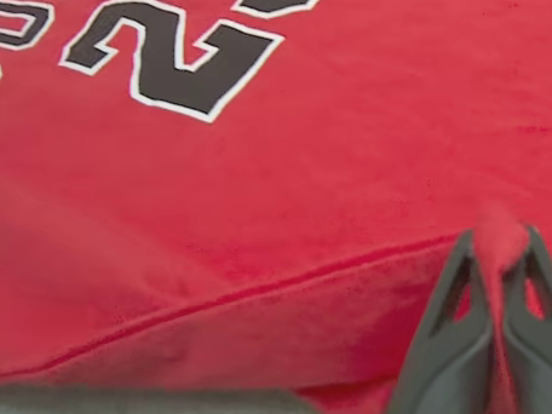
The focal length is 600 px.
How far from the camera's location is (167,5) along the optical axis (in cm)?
25.3

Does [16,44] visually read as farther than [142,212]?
Yes

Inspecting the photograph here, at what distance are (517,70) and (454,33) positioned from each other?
3.0cm

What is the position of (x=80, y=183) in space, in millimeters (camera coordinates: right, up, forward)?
(-56, 7, 207)

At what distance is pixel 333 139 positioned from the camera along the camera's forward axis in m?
0.187

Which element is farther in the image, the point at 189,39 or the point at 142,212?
the point at 189,39

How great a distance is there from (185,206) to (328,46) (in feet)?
0.244

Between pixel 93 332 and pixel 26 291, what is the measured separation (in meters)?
0.028

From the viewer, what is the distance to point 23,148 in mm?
225

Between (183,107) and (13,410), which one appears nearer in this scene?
(13,410)

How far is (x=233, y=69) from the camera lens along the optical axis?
0.219 metres

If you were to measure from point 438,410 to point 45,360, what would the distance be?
4.92 inches

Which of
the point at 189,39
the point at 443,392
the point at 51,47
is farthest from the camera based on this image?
the point at 51,47

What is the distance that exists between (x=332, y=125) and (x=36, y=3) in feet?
0.506

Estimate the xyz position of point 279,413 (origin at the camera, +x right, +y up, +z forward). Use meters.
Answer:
(0.001, -0.049, 0.150)

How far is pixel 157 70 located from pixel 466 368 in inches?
7.23

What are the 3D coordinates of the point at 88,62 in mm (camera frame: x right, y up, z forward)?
(-64, 52, 245)

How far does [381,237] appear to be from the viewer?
0.160 metres

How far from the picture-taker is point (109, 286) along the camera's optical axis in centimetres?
17.3

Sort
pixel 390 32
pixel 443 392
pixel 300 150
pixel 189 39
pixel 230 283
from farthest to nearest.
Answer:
pixel 189 39 → pixel 390 32 → pixel 300 150 → pixel 230 283 → pixel 443 392

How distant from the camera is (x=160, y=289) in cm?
16.6

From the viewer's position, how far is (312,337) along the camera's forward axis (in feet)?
0.430

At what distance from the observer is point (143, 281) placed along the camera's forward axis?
6.66 inches
